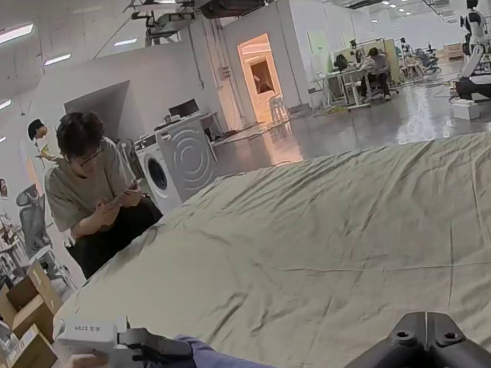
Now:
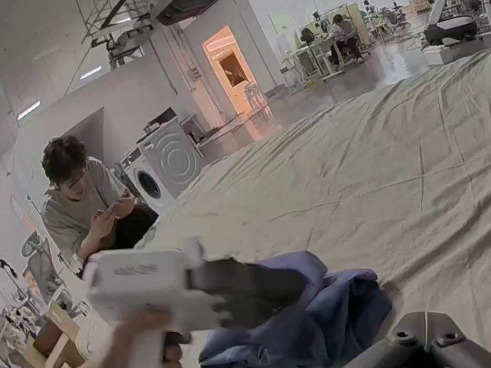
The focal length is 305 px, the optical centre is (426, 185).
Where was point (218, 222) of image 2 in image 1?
[226, 251]
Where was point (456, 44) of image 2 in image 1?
[484, 101]
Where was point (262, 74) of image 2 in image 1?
[289, 89]
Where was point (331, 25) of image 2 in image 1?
[366, 57]
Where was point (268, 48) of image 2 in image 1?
[301, 64]
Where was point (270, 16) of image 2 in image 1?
[309, 34]
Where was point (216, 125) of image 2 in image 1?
[235, 128]
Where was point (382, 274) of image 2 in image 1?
out of view
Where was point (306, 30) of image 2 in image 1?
[341, 56]
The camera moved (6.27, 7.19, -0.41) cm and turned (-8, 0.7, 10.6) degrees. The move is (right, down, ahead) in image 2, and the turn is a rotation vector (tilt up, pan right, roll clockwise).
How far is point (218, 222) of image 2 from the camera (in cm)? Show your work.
Match in image 1: (226, 251)
Lens distortion: too large to triangulate
Estimated depth ≈ 70.0 cm
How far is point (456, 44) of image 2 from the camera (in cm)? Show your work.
Match in image 1: (484, 101)
Lens distortion: too large to triangulate
Estimated depth ≈ 377.4 cm
